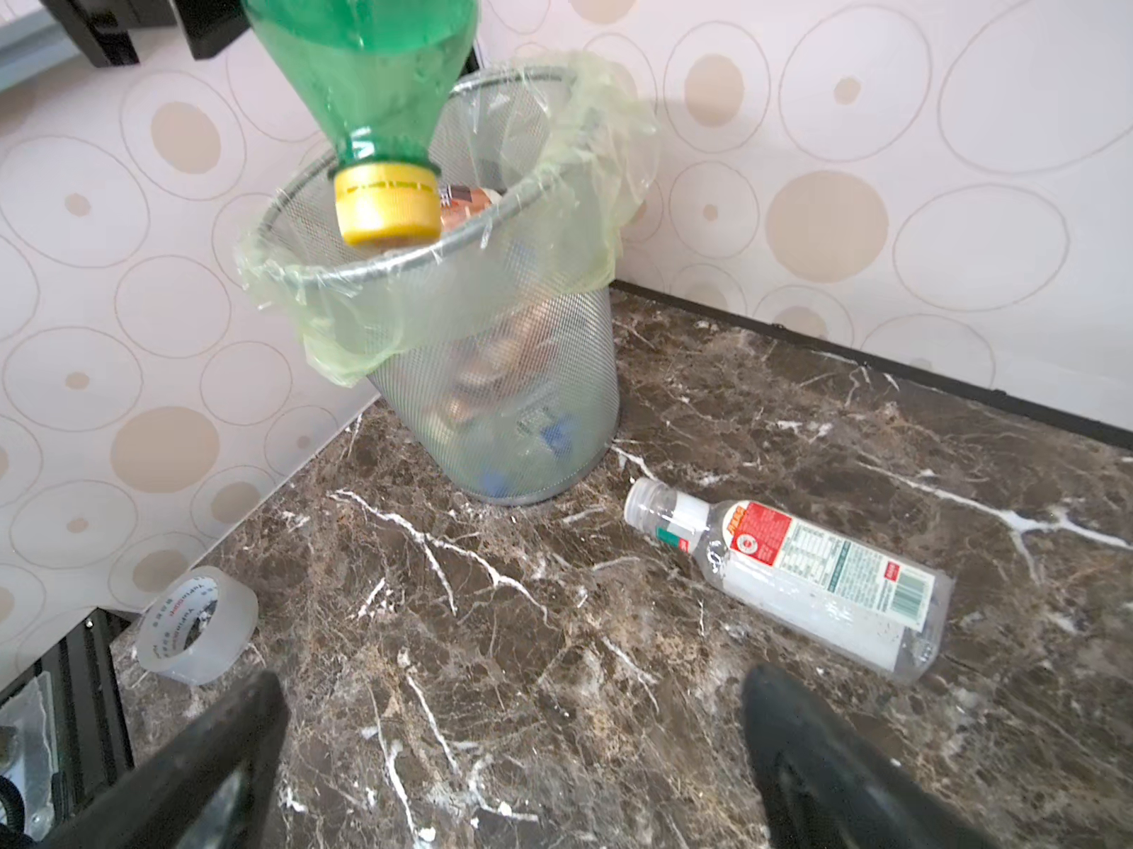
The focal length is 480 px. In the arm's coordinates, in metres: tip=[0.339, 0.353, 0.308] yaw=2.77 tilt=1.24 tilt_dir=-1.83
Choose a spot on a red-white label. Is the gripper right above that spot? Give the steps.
Red-white label: at (794, 564)
Going straight down, the gripper lands at: (648, 839)
Offset right in the picture ~ 0.124 m
Offset up in the picture ~ 0.126 m
Picture right, in the arm's axes = (cos(yaw), sin(yaw)) = (cos(2.77), sin(2.77)) = (-0.932, 0.363)
Picture up, in the arm's axes = (-sin(yaw), cos(yaw)) = (-0.363, -0.932)
Move = offset right * picture right + offset up * picture up = 0.124 * (-0.932, 0.363) + 0.126 * (-0.363, -0.932) = (-0.161, -0.072) m
Target = tip + move = (0.339, 0.353) + (-0.161, -0.072) = (0.178, 0.281) m
Distance to move = sqrt((-0.161)**2 + (-0.072)**2) = 0.176 m
Lined up (within 0.02 m)? 0.176 >= 0.02, so no
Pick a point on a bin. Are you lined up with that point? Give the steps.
Bin: at (497, 368)
Going straight down, the gripper lands at: (648, 839)
Offset right in the picture ~ -0.050 m
Offset up in the picture ~ 0.242 m
Picture right, in the arm's axes = (cos(yaw), sin(yaw)) = (cos(2.77), sin(2.77)) = (-0.932, 0.363)
Picture up, in the arm's axes = (-sin(yaw), cos(yaw)) = (-0.363, -0.932)
Move = offset right * picture right + offset up * picture up = -0.050 * (-0.932, 0.363) + 0.242 * (-0.363, -0.932) = (-0.041, -0.244) m
Target = tip + move = (0.339, 0.353) + (-0.041, -0.244) = (0.298, 0.109) m
Distance to move = sqrt((-0.041)**2 + (-0.244)**2) = 0.247 m
Lined up (within 0.02 m)? 0.247 >= 0.02, so no
